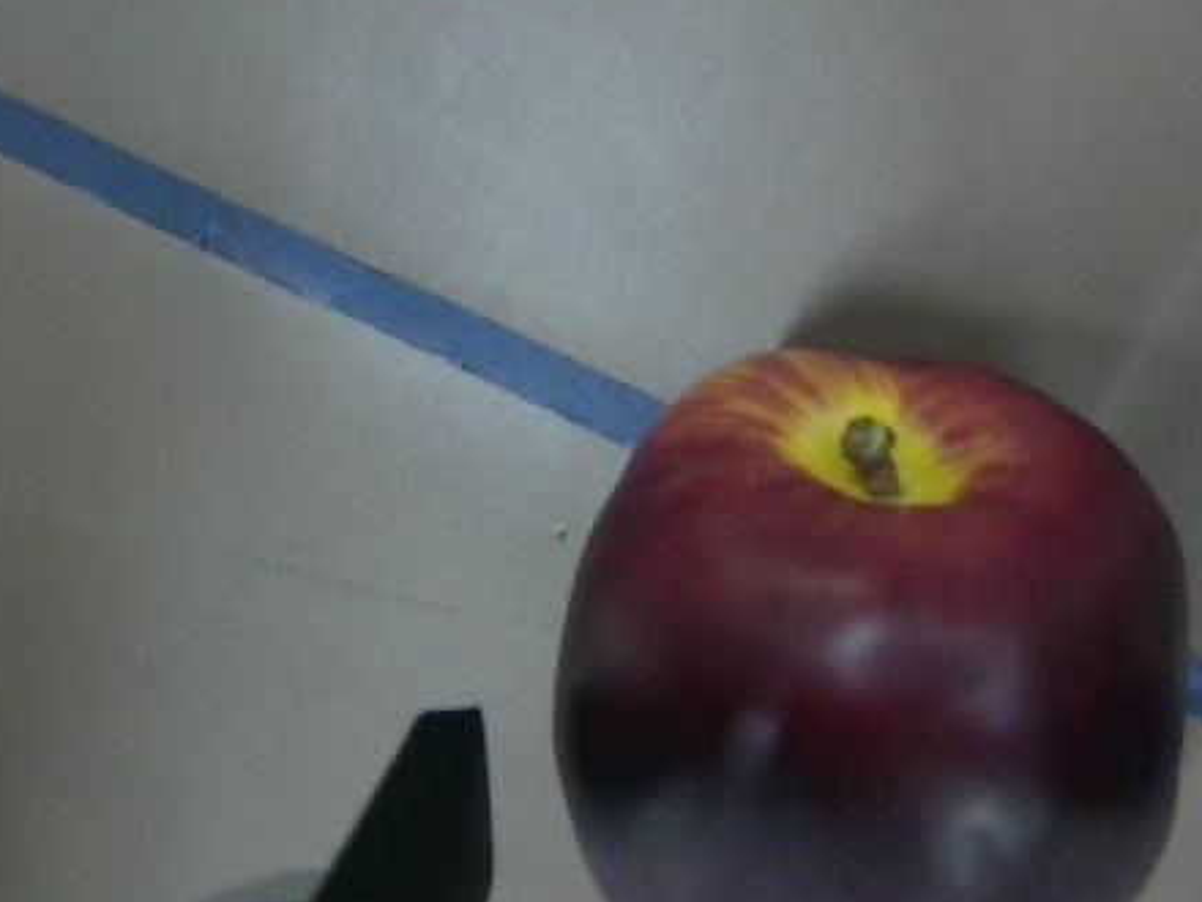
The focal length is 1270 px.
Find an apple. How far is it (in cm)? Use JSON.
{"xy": [872, 668], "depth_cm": 12.7}
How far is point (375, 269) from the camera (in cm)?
19.4
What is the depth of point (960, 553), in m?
0.133
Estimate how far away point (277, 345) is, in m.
0.202
